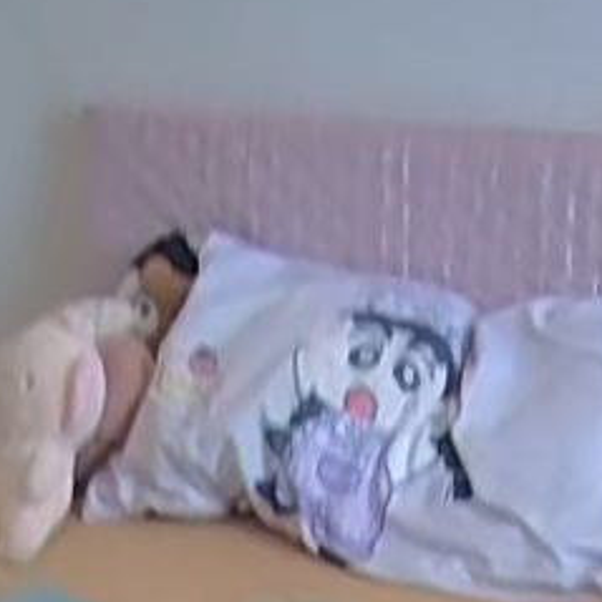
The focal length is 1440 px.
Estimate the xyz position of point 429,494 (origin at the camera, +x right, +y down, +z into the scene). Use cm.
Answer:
(13.1, 19.8, 145.8)

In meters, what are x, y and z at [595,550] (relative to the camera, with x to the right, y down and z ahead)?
(0.287, 0.243, 1.382)

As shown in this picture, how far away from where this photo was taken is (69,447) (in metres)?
1.503

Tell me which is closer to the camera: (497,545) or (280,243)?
(497,545)

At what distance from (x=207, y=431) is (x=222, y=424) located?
0.058ft

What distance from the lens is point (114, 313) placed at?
163.8 cm

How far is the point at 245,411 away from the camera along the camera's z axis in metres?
1.473

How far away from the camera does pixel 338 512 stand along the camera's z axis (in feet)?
4.772

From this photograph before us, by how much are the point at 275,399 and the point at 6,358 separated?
276 mm

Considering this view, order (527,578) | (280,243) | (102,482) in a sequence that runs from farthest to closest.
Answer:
(280,243)
(102,482)
(527,578)

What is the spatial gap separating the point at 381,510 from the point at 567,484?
193 mm

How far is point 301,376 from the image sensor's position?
148.9 cm

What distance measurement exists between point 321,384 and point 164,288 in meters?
0.249

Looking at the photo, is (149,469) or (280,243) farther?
(280,243)

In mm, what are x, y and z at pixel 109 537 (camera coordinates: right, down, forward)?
(-195, 242, 1476)

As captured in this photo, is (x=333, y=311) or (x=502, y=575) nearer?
(x=502, y=575)

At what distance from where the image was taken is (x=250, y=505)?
148.8 cm

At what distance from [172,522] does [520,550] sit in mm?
364

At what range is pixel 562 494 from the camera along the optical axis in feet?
4.607

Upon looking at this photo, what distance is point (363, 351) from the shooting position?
1.540 m

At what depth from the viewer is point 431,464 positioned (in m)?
1.476

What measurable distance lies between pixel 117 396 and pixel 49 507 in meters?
0.161

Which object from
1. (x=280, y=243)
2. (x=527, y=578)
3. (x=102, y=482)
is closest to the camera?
(x=527, y=578)
